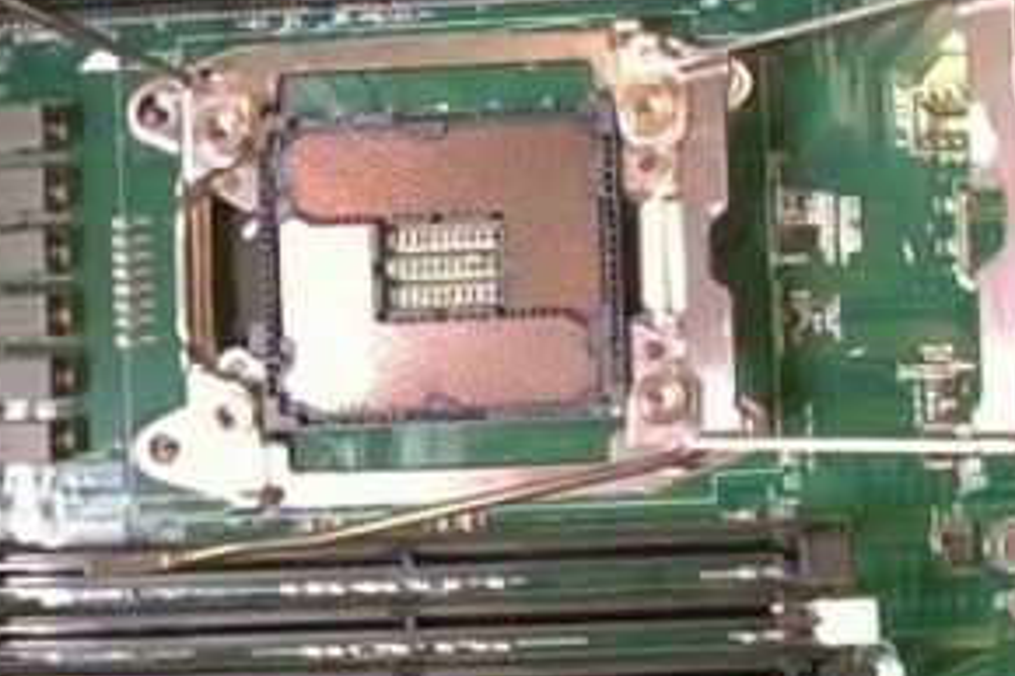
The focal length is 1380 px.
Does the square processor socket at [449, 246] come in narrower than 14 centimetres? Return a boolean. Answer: True
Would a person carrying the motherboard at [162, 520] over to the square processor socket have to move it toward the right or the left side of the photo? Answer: Right
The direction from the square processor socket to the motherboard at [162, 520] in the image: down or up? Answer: Down
